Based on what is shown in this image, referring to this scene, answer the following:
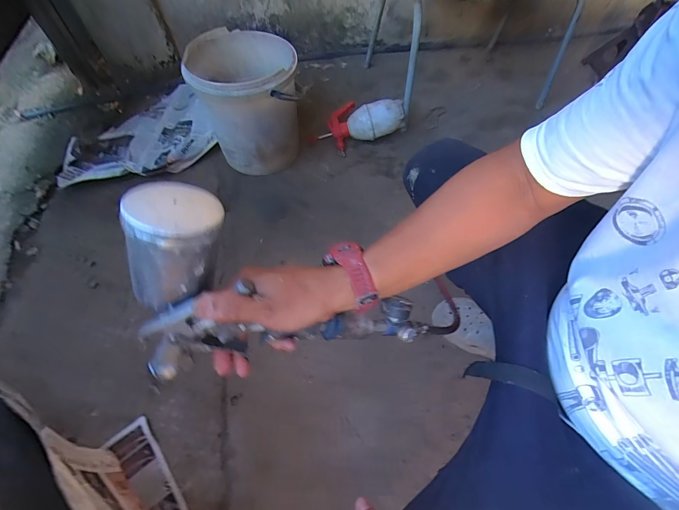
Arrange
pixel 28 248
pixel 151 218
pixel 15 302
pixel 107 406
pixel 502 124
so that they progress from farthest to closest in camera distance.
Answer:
pixel 502 124, pixel 28 248, pixel 15 302, pixel 107 406, pixel 151 218

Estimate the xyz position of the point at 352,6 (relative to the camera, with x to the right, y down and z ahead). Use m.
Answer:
(0.046, -0.839, 1.098)

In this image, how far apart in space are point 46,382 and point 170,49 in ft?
3.32

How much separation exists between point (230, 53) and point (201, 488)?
1030mm

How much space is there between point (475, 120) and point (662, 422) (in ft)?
3.67

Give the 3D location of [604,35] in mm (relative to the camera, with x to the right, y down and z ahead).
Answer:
(990, -820, 1213)

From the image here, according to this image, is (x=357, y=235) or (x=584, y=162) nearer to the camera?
(x=584, y=162)

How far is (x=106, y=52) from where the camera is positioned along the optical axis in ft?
3.42

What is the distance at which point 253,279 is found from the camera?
302 mm

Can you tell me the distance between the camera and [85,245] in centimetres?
88.8

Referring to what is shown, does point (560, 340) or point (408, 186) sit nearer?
point (560, 340)

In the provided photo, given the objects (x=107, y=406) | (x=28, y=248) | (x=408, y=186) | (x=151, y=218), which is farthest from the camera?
(x=28, y=248)

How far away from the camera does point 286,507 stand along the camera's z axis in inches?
24.30

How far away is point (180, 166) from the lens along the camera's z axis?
3.277 ft

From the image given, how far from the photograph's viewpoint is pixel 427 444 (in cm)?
66.0

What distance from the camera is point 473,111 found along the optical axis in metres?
1.15

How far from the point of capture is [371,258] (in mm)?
326

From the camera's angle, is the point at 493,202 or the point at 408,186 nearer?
the point at 493,202

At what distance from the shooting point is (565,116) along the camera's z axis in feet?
0.94

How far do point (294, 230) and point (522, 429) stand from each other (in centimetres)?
69.4

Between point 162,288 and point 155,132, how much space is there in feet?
3.31

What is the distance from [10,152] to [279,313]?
1.29m

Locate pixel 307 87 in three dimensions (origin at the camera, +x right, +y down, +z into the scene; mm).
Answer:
(-118, -612, 1187)
